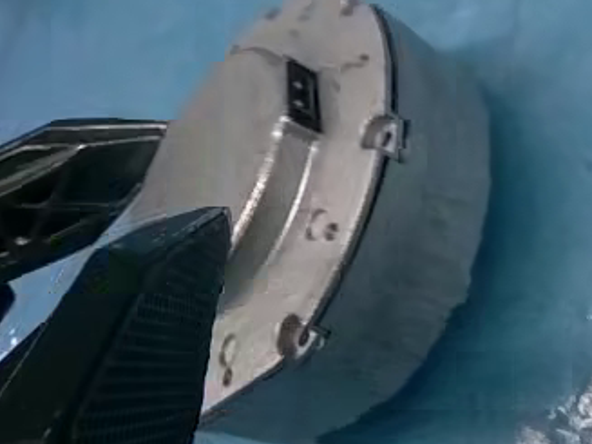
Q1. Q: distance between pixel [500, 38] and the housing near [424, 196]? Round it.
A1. 7 cm

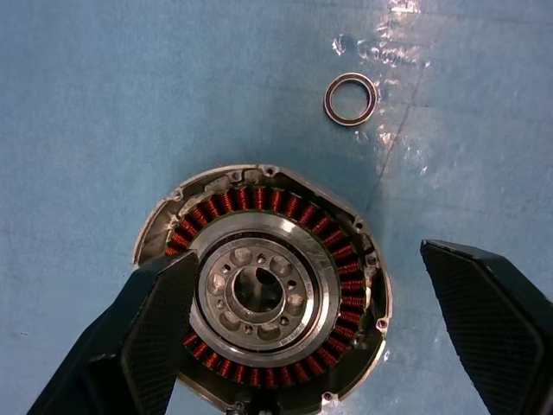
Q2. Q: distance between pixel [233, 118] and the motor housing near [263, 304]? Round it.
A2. 8 cm

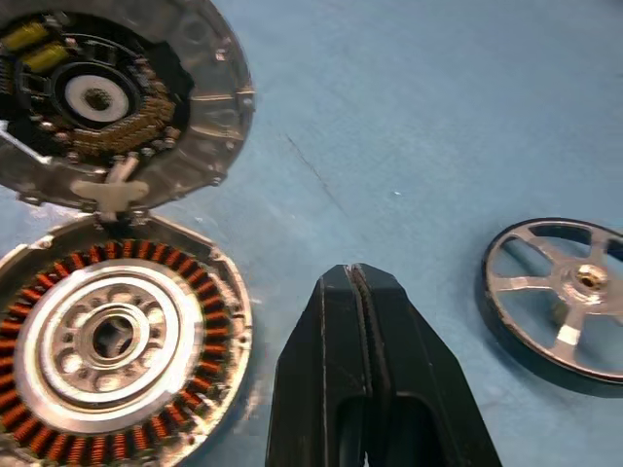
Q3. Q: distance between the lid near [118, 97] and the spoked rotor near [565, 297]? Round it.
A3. 20 cm

